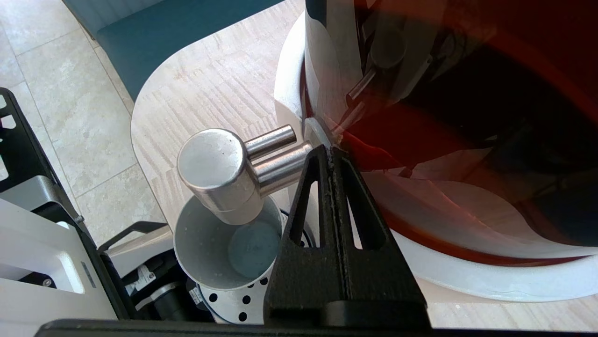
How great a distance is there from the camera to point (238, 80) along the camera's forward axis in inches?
17.72

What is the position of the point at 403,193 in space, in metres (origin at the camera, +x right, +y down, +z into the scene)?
(0.042, 0.010, 0.121)

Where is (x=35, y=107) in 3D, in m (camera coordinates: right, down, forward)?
(-1.251, -0.294, 1.405)

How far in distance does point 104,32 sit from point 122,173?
0.557m

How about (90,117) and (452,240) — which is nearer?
(452,240)

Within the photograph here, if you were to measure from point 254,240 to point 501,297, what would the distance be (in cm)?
23.0

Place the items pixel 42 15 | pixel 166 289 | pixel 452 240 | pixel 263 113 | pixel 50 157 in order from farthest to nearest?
1. pixel 42 15
2. pixel 50 157
3. pixel 166 289
4. pixel 263 113
5. pixel 452 240

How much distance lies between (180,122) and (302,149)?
0.342 m

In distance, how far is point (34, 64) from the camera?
151.7cm

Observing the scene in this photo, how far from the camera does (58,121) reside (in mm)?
1362

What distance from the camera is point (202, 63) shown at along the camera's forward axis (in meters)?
0.466

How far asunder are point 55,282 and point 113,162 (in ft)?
3.464

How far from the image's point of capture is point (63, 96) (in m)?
1.422

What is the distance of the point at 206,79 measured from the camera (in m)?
0.453

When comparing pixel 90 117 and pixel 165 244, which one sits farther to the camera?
pixel 90 117

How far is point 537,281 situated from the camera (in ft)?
0.382

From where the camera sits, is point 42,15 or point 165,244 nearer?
point 165,244

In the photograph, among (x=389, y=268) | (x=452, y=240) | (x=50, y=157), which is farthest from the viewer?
(x=50, y=157)

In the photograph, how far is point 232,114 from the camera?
426mm

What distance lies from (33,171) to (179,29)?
2.124ft

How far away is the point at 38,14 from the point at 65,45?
13.21 inches

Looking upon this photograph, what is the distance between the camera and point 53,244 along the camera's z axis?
1.137 ft

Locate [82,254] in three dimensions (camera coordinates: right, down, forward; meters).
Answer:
(-0.289, 0.114, 0.396)
